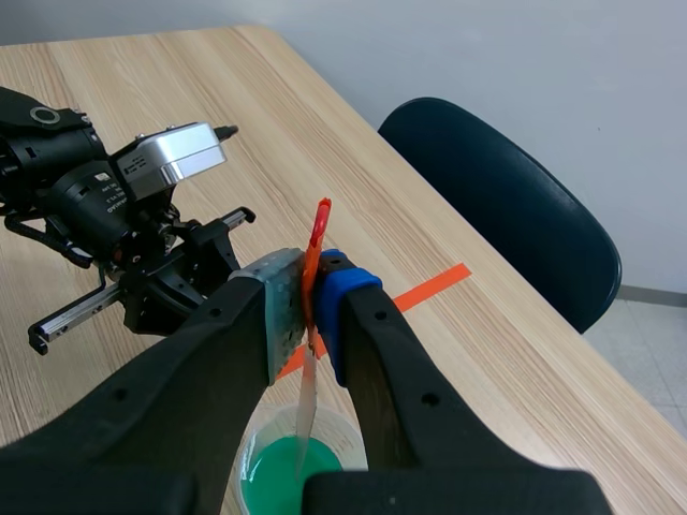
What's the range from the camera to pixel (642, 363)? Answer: 1424 mm.
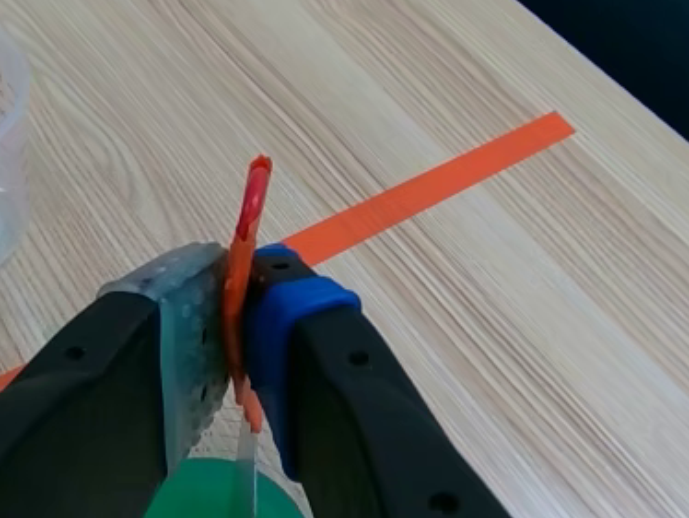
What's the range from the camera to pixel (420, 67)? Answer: 441 mm.
